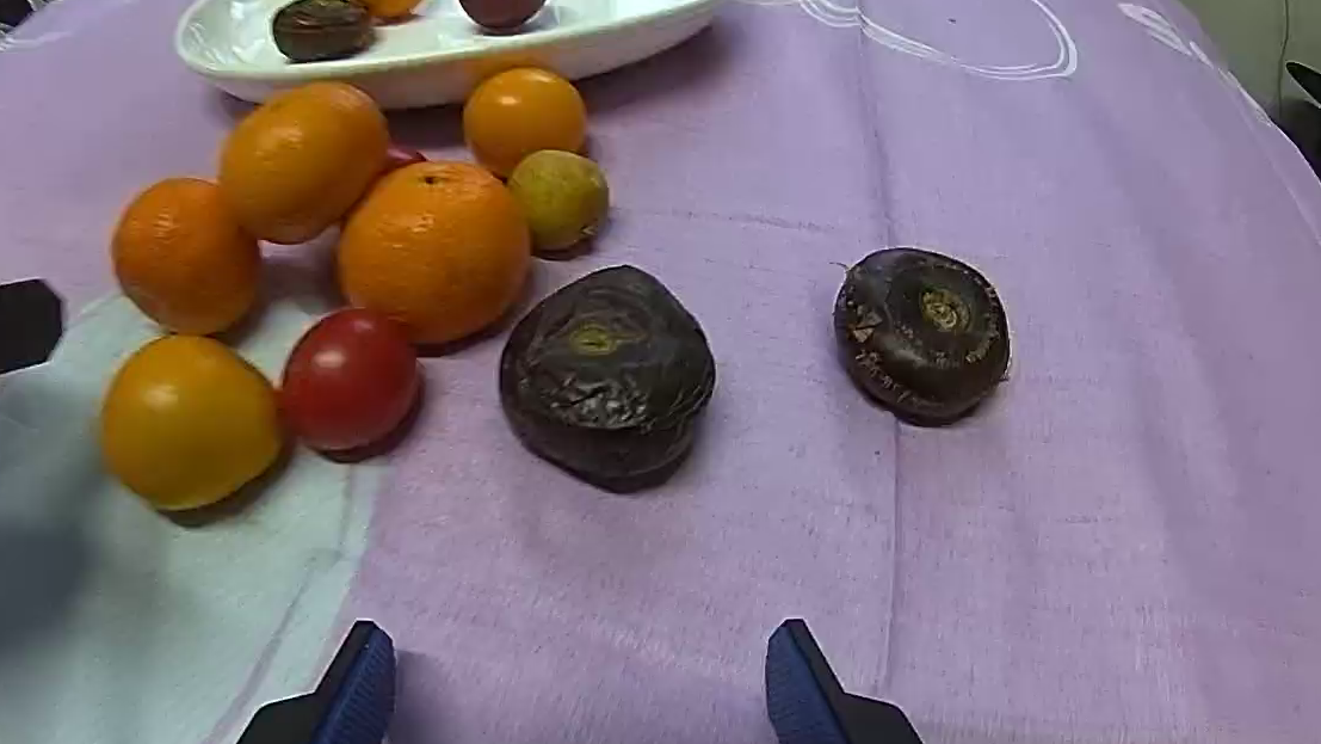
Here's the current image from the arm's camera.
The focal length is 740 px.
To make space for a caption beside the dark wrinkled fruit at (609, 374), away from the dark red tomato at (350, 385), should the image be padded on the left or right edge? Right
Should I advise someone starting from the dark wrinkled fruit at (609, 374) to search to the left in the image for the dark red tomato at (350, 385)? Yes
